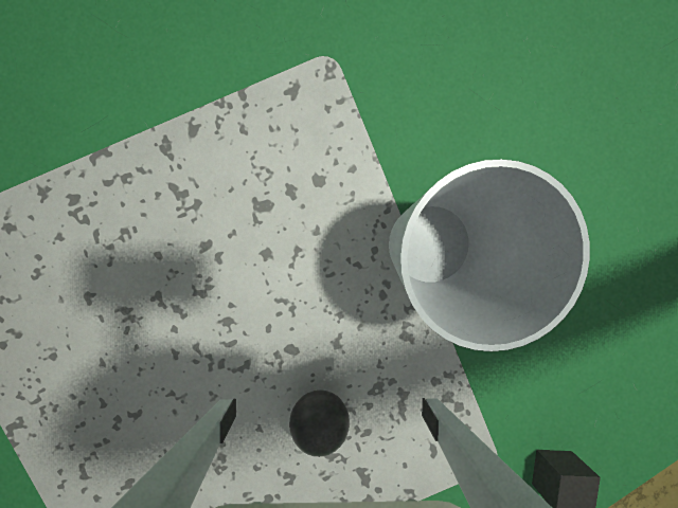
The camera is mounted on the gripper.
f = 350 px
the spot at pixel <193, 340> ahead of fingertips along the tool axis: 10.9 centimetres
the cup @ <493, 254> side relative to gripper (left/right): Right
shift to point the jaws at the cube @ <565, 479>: Right: 17.1 centimetres, down: 10.0 centimetres
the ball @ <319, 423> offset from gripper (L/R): Left: 0.6 centimetres
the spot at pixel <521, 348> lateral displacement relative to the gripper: Right: 15.2 centimetres
